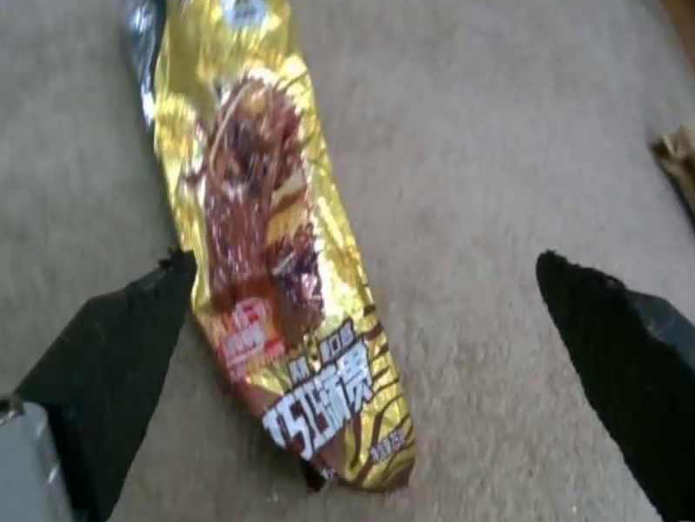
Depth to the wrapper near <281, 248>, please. About 159 millimeters.
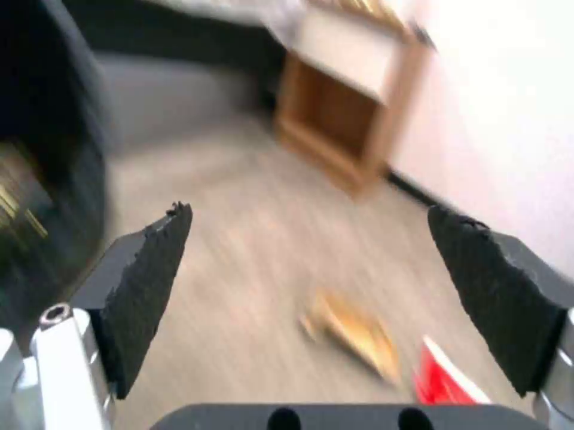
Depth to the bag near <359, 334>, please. About 525 millimeters.
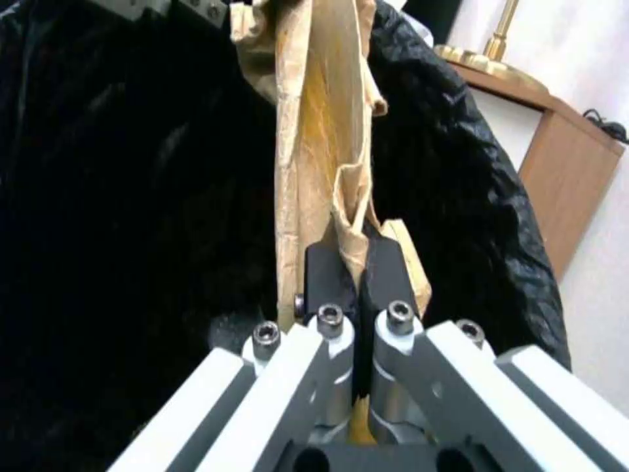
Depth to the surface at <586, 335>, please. About 649 millimeters.
